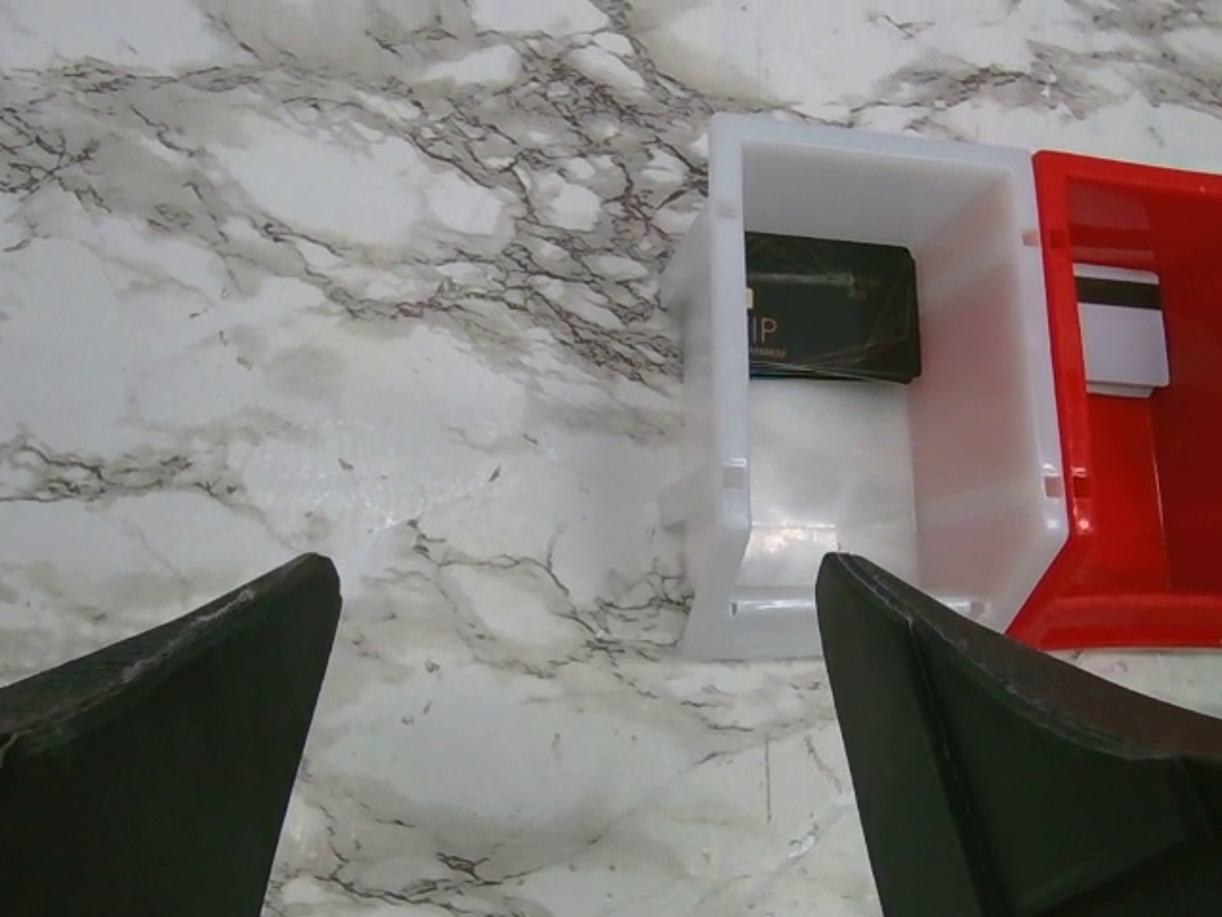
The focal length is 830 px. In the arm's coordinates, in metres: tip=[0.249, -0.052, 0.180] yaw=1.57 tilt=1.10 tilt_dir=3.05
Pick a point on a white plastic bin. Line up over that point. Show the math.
White plastic bin: pixel (890, 472)
Where the gripper would land: (514, 614)
Offset right in the picture ≈ 0.155 m
Offset up in the picture ≈ 0.059 m
Picture right, in the arm's axes = (cos(yaw), sin(yaw)) = (cos(1.57), sin(1.57)) = (0.001, 1.000)
Picture up, in the arm's axes = (-sin(yaw), cos(yaw)) = (-1.000, 0.001)
Move = offset right * picture right + offset up * picture up = 0.155 * (0.001, 1.000) + 0.059 * (-1.000, 0.001) = (-0.059, 0.155) m
Goal = tip + move = (0.249, -0.052) + (-0.059, 0.155) = (0.190, 0.103) m
Distance to move = sqrt((-0.059)^2 + 0.155^2) = 0.166 m
Lined up to begin with (within 0.02 m)? 0.166 >= 0.02, so no
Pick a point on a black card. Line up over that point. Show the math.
Black card: pixel (829, 287)
Where the gripper would land: (514, 614)
Offset right in the picture ≈ 0.123 m
Offset up in the picture ≈ 0.131 m
Picture right, in the arm's axes = (cos(yaw), sin(yaw)) = (cos(1.57), sin(1.57)) = (0.001, 1.000)
Picture up, in the arm's axes = (-sin(yaw), cos(yaw)) = (-1.000, 0.001)
Move = offset right * picture right + offset up * picture up = 0.123 * (0.001, 1.000) + 0.131 * (-1.000, 0.001) = (-0.131, 0.123) m
Goal = tip + move = (0.249, -0.052) + (-0.131, 0.123) = (0.118, 0.071) m
Distance to move = sqrt((-0.131)^2 + 0.123^2) = 0.180 m
Lined up to begin with (within 0.02 m)? 0.180 >= 0.02, so no
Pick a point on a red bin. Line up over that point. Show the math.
Red bin: pixel (1211, 486)
Where the gripper would land: (514, 614)
Offset right in the picture ≈ 0.287 m
Offset up in the picture ≈ 0.052 m
Picture right, in the arm's axes = (cos(yaw), sin(yaw)) = (cos(1.57), sin(1.57)) = (0.001, 1.000)
Picture up, in the arm's axes = (-sin(yaw), cos(yaw)) = (-1.000, 0.001)
Move = offset right * picture right + offset up * picture up = 0.287 * (0.001, 1.000) + 0.052 * (-1.000, 0.001) = (-0.052, 0.287) m
Goal = tip + move = (0.249, -0.052) + (-0.052, 0.287) = (0.197, 0.235) m
Distance to move = sqrt((-0.052)^2 + 0.287^2) = 0.292 m
Lined up to begin with (within 0.02 m)? 0.292 >= 0.02, so no
